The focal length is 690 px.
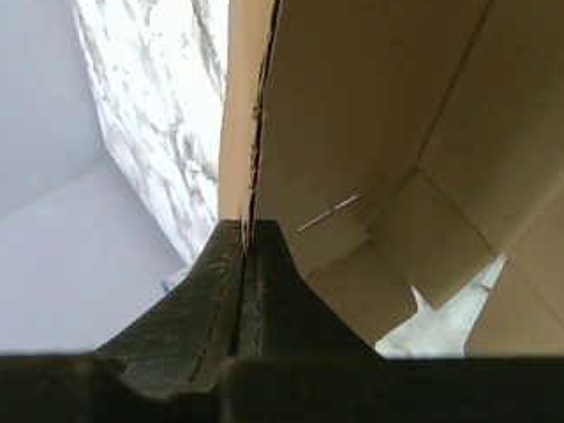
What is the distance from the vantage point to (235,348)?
85 mm

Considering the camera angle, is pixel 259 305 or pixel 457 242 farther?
pixel 457 242

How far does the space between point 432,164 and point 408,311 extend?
2.67 inches

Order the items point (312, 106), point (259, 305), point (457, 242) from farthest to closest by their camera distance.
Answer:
point (457, 242), point (312, 106), point (259, 305)

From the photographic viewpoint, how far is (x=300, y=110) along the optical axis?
18.0 cm

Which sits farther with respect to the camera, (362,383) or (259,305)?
(259,305)

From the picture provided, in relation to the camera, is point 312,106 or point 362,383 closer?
point 362,383

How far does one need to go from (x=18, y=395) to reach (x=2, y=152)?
822 mm

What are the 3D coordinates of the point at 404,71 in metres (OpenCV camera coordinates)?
(0.036, -0.041, 0.199)

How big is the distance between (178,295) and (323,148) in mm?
111

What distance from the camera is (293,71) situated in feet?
0.534

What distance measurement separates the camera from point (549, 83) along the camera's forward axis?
0.196 metres

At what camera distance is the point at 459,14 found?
193 mm

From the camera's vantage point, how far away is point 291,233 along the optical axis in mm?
240

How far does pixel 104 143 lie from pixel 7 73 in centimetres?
20.9

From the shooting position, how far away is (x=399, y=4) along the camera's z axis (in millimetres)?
169

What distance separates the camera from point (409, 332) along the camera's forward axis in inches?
15.11

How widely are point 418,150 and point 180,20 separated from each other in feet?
0.743

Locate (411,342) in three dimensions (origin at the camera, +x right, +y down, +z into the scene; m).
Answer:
(0.071, 0.071, 0.388)

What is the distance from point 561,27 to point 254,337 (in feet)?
0.455

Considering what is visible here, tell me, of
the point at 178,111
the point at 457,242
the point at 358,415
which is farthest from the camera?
the point at 178,111

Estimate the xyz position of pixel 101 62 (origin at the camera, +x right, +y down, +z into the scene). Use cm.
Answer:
(-18.0, -14.8, 67.8)

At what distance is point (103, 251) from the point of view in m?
0.884
